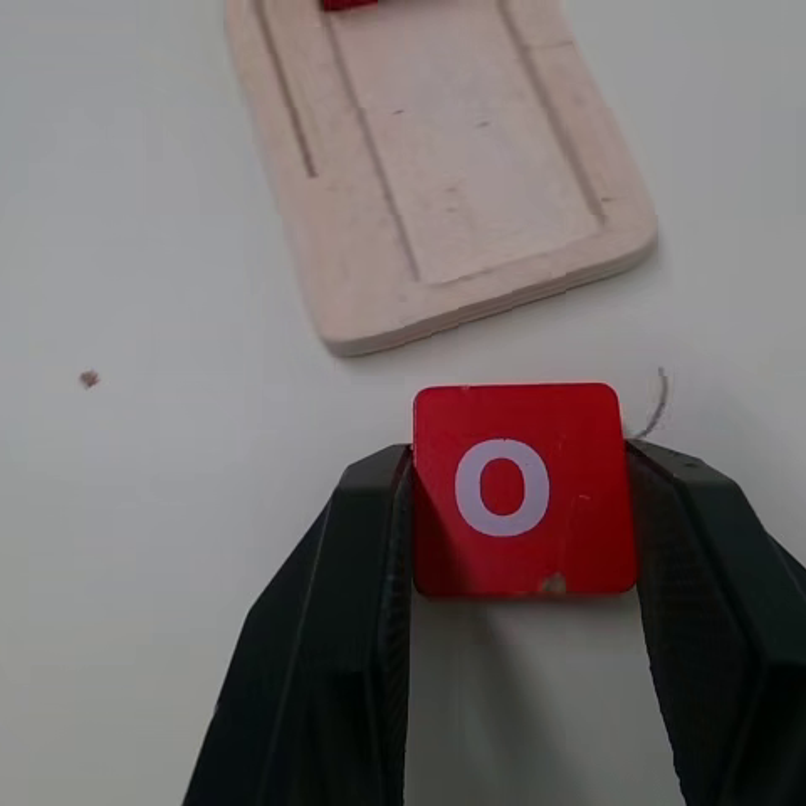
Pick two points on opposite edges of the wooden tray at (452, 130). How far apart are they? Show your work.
Real size ≈ 6.8 cm
Opposite edges: (273, 184), (596, 88)
Size in the image = √((596 − 273)² + (184 − 88)²) = 337 px
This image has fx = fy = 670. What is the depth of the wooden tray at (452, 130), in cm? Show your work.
Depth = focal length × real size / size in the image = 670 × 6.8 / 337 = 13.5 cm
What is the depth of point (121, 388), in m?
0.12
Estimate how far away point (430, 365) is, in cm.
12.2
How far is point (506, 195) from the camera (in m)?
0.13
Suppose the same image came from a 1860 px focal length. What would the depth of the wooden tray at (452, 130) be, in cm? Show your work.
Depth = focal length × real size / size in the image = 1860 × 6.8 / 337 = 37.5 cm
